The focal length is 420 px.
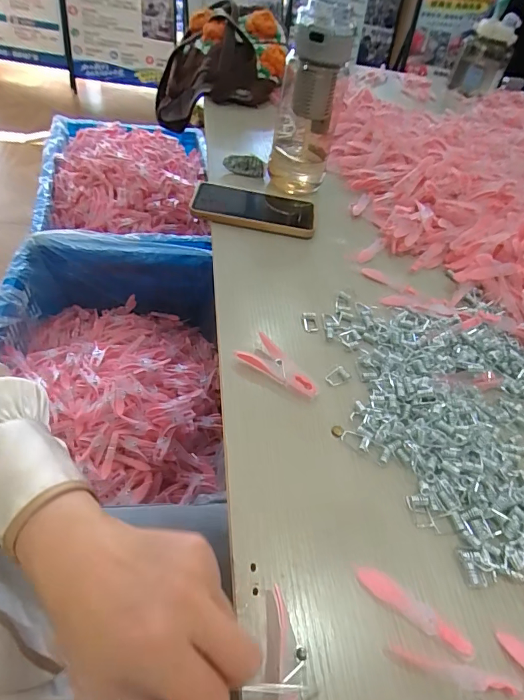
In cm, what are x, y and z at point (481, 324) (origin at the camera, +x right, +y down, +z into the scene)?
(23.3, -2.6, 43.9)

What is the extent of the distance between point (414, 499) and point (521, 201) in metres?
0.474

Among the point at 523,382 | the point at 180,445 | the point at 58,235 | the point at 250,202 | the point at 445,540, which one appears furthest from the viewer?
the point at 58,235

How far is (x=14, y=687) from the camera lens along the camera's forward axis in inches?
9.11

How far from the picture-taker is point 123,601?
20.0 centimetres

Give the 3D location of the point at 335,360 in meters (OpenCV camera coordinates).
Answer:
(0.070, 0.011, 0.398)

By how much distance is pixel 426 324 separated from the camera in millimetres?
429

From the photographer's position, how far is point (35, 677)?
259 millimetres

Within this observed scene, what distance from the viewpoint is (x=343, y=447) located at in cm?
34.3

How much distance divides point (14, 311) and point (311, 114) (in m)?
0.665

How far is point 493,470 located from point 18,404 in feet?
1.216

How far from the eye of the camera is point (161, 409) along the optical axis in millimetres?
766

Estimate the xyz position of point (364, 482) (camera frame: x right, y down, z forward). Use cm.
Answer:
(8.1, 10.5, 32.5)

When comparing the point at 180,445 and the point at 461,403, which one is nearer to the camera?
the point at 461,403

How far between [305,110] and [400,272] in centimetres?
23.0

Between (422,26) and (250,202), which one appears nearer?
(250,202)

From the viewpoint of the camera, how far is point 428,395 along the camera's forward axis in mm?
363

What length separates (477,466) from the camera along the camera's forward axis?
32.4 centimetres

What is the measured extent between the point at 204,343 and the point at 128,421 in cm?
39.1

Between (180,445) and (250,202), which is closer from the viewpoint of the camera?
(250,202)

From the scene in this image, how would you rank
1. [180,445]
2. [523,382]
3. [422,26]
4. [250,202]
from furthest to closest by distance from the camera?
[422,26]
[180,445]
[250,202]
[523,382]

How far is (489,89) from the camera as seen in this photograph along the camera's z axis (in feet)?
3.446

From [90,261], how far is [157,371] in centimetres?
35.3
